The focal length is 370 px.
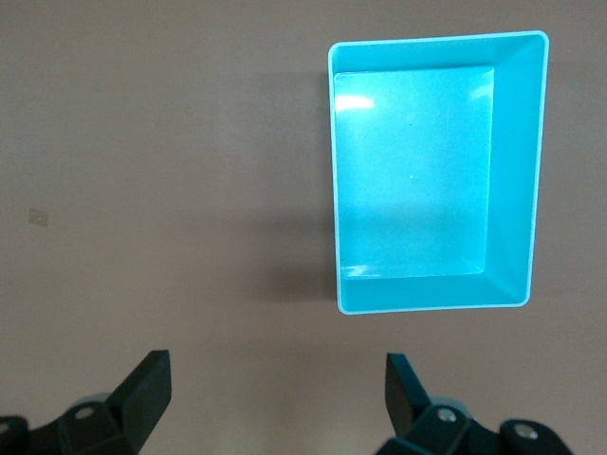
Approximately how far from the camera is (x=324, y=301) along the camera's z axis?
56.4cm

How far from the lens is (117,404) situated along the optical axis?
0.11 metres

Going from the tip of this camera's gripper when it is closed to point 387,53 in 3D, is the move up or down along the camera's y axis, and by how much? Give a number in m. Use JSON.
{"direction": "up", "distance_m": 0.263}

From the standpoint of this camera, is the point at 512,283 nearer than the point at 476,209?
Yes

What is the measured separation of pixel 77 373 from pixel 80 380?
0.01 m

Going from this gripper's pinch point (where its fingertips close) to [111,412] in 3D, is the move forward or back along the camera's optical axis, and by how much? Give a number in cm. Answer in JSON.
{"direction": "back", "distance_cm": 5.1}

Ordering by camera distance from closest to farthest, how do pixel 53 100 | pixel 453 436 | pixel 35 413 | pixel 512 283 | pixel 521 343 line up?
pixel 453 436 → pixel 512 283 → pixel 53 100 → pixel 521 343 → pixel 35 413

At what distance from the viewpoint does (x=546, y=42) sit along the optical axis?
0.40 metres

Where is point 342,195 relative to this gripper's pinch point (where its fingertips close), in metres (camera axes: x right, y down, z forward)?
(0.064, -0.108, 0.368)

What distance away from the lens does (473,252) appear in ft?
1.78

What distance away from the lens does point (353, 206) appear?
53.5cm

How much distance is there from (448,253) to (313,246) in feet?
0.66

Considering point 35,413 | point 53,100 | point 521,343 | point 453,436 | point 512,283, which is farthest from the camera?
point 35,413

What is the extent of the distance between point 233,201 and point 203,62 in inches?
7.69

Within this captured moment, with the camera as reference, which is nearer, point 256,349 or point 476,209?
point 476,209

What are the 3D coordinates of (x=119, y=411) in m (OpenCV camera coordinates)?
(-0.058, 0.057, 0.113)

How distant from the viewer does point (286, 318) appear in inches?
22.44

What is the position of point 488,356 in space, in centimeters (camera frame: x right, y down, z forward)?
(29.0, 20.3, 57.7)

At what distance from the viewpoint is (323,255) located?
21.63 inches

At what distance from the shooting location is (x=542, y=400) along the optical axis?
0.59 meters

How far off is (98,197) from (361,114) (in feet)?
1.32

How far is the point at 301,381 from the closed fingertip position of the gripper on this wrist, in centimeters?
46.6

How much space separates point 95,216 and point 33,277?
145 millimetres

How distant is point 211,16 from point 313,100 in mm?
175

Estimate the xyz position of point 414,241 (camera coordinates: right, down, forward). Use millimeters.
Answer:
(161, 18, 543)

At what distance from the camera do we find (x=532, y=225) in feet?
1.42

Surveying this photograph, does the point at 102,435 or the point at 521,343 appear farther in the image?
the point at 521,343
